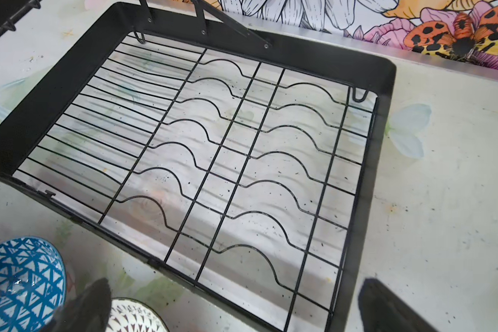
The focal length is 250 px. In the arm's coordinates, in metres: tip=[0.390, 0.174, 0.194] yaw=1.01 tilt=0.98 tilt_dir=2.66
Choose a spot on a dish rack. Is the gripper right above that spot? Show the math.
Dish rack: pixel (224, 147)
Spot straight below the gripper: (255, 298)
Gap right in the picture ≈ -0.031 m
Gap up in the picture ≈ 0.148 m
Picture right, in the arm's axes = (cos(yaw), sin(yaw)) = (cos(1.01), sin(1.01)) = (0.532, 0.847)
Picture up, in the arm's axes = (-sin(yaw), cos(yaw)) = (-0.847, 0.532)
Move = gap right · picture right + gap up · picture up = -0.031 · (0.532, 0.847) + 0.148 · (-0.847, 0.532) = (-0.142, 0.052) m
Target = tip + move = (0.390, 0.174) + (-0.142, 0.052) = (0.248, 0.226) m
Length of the move = √((-0.142)² + 0.052²) = 0.151 m
Lined up (within 0.02 m)? 0.151 ≥ 0.02, so no
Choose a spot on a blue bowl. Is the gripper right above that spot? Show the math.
Blue bowl: pixel (22, 266)
Spot straight below the gripper: (255, 298)
Gap right in the picture ≈ -0.229 m
Gap up in the picture ≈ 0.028 m
Picture right, in the arm's axes = (cos(yaw), sin(yaw)) = (cos(1.01), sin(1.01)) = (0.532, 0.847)
Picture up, in the arm's axes = (-sin(yaw), cos(yaw)) = (-0.847, 0.532)
Move = gap right · picture right + gap up · picture up = -0.229 · (0.532, 0.847) + 0.028 · (-0.847, 0.532) = (-0.146, -0.179) m
Target = tip + move = (0.390, 0.174) + (-0.146, -0.179) = (0.244, -0.005) m
Length of the move = √((-0.146)² + (-0.179)²) = 0.231 m
Lined up (within 0.02 m)? 0.231 ≥ 0.02, so no
